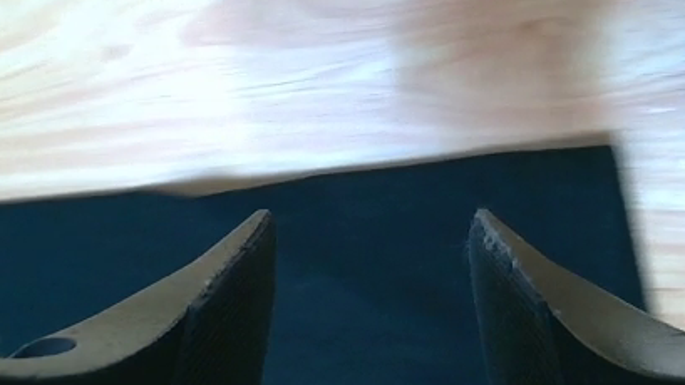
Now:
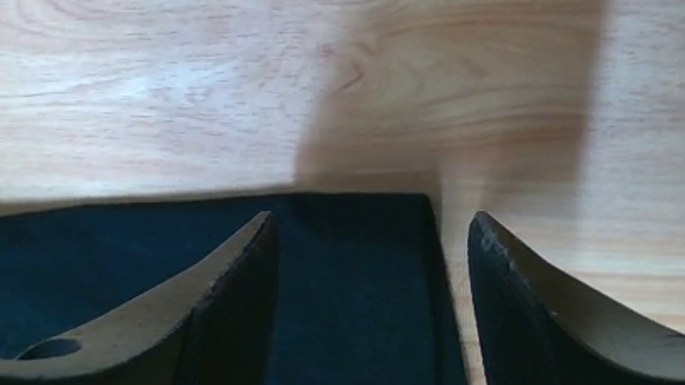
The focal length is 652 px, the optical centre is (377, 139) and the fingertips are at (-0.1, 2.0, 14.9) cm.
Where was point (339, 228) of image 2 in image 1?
[537, 182]
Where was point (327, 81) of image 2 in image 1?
[528, 52]
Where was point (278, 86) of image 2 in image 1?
[487, 60]
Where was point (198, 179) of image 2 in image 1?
[417, 146]
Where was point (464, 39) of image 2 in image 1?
[648, 6]
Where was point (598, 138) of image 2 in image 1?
out of view
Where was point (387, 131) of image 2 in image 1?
[580, 92]
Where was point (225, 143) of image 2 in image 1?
[441, 112]
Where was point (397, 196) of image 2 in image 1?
[588, 149]
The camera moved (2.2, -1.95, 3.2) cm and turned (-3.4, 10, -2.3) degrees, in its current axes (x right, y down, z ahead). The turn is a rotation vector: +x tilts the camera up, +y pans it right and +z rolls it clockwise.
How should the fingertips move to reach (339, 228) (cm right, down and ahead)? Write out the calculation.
Same point in image 1: (537, 182)
Lens distortion: small
Without the rotation = (537, 182) rotated by (3.4, -10, 2.3) degrees = (419, 146)
Parallax in y = 146 - 228 = -82 px
Pixels from centre = 146 - 139 = 7 px
Depth = (focal length * move down - pixels from centre * move ahead) / parallax = (652 * (-1.95) - 7 * 3.2) / (-82) = (-1271.4 - 22.4) / (-82) = -1293.8 / (-82) = 15.8 cm
Right of the camera = (x - centre x) * depth / focal length = (339 - 377) * 15.8 / 652 = -0.9 cm
Down from the camera = (y - centre y) * depth / focal length = (228 - 139) * 15.8 / 652 = 2.2 cm
Offset = (right, down, depth) - fingertips = (-0.9, 2.2, 15.8) - (-0.1, 2.0, 14.9) = (-0.8, 0.2, 0.9) cm
Between the fingers? yes
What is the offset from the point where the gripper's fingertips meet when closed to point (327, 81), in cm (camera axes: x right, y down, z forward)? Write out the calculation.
Same point in image 1: (528, 52)
Lens distortion: small
Without the rotation = (528, 52) rotated by (3.4, -10, 2.3) degrees = (417, 19)
Parallax in x = 417 - 327 = 90 px
Pixels from centre = 417 - 377 = 40 px
Depth = (focal length * move right - pixels from centre * move ahead) / parallax = (652 * 2.2 - 40 * 3.2) / 90 = (1434.4 - 128) / 90 = 1306.4 / 90 = 14.5 cm
Right of the camera = (x - centre x) * depth / focal length = (327 - 377) * 14.5 / 652 = -1.1 cm
Down from the camera = (y - centre y) * depth / focal length = (81 - 139) * 14.5 / 652 = -1.3 cm
Offset = (right, down, depth) - fingertips = (-1.1, -1.3, 14.5) - (-0.1, 2.0, 14.9) = (-1.0, -3.3, -0.4) cm
Between the fingers? no
